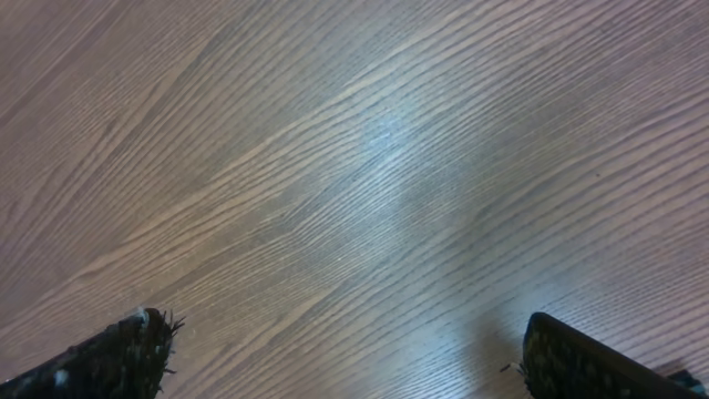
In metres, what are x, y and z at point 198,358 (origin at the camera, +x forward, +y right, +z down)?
(0.413, -0.176, 0.186)

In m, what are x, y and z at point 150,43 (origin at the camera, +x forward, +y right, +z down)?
(0.384, -0.217, -0.166)

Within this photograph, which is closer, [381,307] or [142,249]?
[381,307]

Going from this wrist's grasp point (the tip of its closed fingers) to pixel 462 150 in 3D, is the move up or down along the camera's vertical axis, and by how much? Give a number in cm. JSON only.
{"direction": "up", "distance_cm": 7.8}

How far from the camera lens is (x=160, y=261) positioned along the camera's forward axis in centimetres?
41.0

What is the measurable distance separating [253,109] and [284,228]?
12.6cm

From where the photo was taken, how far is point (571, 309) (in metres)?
0.32

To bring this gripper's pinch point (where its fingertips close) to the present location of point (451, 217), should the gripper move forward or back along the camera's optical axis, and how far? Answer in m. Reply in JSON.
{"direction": "forward", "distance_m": 0.240}

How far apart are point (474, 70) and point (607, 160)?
0.14m

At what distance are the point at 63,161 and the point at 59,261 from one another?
12.5 cm

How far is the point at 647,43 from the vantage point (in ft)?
0.94

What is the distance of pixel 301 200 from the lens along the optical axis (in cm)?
36.5

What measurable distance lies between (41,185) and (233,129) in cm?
27.1

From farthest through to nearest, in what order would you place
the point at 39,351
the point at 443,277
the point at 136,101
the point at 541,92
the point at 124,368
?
the point at 39,351, the point at 136,101, the point at 443,277, the point at 541,92, the point at 124,368

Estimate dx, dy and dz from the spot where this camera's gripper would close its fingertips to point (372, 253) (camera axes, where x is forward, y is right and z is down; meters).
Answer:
(0.260, 0.021, 0.020)

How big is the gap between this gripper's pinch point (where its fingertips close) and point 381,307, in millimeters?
276

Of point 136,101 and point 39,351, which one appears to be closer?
point 136,101

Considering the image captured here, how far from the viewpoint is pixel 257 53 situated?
359mm

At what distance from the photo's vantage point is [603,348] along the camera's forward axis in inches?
2.87

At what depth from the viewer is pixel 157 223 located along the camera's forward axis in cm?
40.5

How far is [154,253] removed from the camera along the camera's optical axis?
410 mm

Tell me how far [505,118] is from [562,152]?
56 mm

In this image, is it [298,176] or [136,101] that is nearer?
[298,176]

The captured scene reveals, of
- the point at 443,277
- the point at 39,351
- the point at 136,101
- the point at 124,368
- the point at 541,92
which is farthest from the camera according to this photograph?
the point at 39,351

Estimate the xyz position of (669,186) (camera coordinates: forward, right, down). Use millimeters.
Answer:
(294, 263, -9)

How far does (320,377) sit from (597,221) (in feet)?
1.01

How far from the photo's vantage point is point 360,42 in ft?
1.10
